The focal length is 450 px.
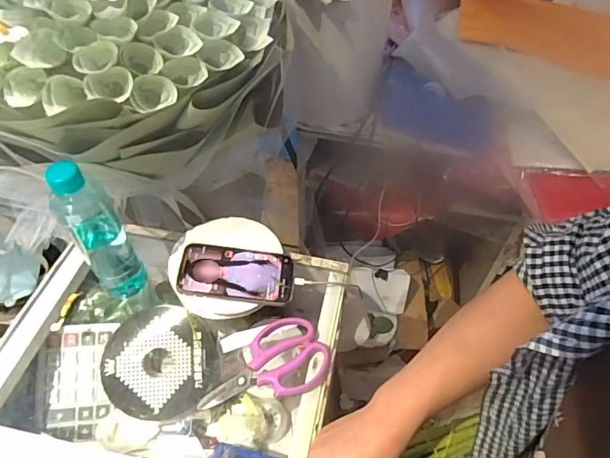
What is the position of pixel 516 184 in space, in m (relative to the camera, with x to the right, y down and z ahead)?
(0.398, -0.083, 0.835)

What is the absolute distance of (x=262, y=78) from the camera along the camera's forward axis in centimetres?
54.1

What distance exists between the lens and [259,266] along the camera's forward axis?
0.61 m

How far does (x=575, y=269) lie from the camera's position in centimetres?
33.9

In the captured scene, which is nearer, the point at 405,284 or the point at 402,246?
the point at 405,284

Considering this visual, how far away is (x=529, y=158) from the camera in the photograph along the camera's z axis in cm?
82.6

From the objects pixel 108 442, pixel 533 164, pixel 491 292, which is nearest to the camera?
pixel 491 292

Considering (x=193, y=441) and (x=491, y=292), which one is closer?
(x=491, y=292)

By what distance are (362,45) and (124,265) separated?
1.838 ft

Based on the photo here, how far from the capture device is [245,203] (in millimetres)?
804

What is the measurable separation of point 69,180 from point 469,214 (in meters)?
0.81

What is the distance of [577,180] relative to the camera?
0.80 metres

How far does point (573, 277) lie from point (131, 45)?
49.1cm

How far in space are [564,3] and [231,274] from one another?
1.01 meters

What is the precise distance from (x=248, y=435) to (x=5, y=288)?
76.5cm

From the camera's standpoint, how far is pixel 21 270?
107.6 cm

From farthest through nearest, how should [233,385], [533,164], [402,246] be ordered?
[402,246]
[533,164]
[233,385]

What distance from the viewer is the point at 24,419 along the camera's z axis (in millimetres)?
533

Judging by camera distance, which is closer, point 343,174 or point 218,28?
point 218,28

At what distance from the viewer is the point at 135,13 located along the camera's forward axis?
553 mm

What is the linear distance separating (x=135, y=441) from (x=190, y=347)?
0.14 m

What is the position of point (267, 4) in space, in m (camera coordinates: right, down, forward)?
(-0.050, -0.298, 0.603)

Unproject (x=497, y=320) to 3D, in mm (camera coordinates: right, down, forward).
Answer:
(163, 78, 378)
